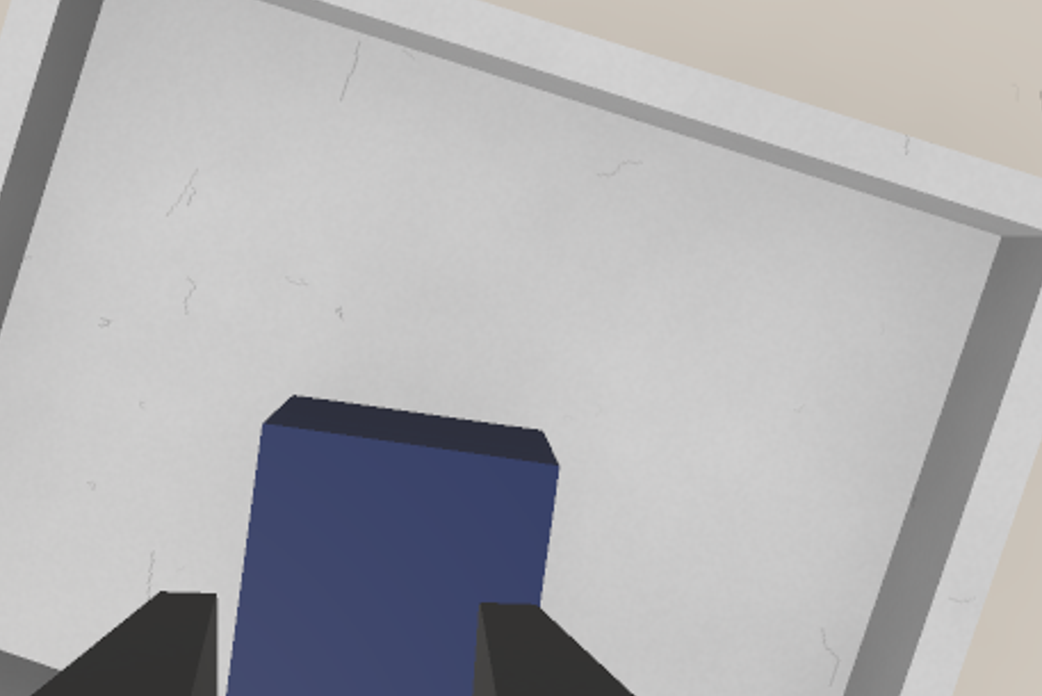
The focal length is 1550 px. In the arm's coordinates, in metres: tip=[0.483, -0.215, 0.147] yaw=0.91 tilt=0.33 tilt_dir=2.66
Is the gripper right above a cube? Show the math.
Cube: at (381, 567)
Spot straight below the gripper: (376, 536)
Offset right in the picture ≈ 0.000 m
Offset up in the picture ≈ -0.004 m
Picture right, in the arm's axes = (cos(yaw), sin(yaw)) = (cos(0.91), sin(0.91)) = (0.614, 0.790)
Picture up, in the arm's axes = (-sin(yaw), cos(yaw)) = (-0.790, 0.614)
Move = offset right · picture right + offset up · picture up = 0.000 · (0.614, 0.790) + (-0.004) · (-0.790, 0.614) = (0.003, -0.002) m
Goal = tip + move = (0.483, -0.215) + (0.003, -0.002) = (0.486, -0.217) m
Distance to move = √(0.003² + (-0.002)²) = 0.004 m
Lined up (within 0.02 m)? 0.004 < 0.02, so yes
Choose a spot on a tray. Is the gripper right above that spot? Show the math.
Tray: at (466, 259)
Spot straight below the gripper: (376, 536)
Offset right in the picture ≈ 0.009 m
Offset up in the picture ≈ 0.030 m
Picture right, in the arm's axes = (cos(yaw), sin(yaw)) = (cos(0.91), sin(0.91)) = (0.614, 0.790)
Picture up, in the arm's axes = (-sin(yaw), cos(yaw)) = (-0.790, 0.614)
Move = offset right · picture right + offset up · picture up = 0.009 · (0.614, 0.790) + 0.030 · (-0.790, 0.614) = (-0.018, 0.026) m
Goal = tip + move = (0.483, -0.215) + (-0.018, 0.026) = (0.465, -0.189) m
Distance to move = √((-0.018)² + 0.026²) = 0.032 m
Lined up (within 0.02 m)? 0.032 ≥ 0.02, so no
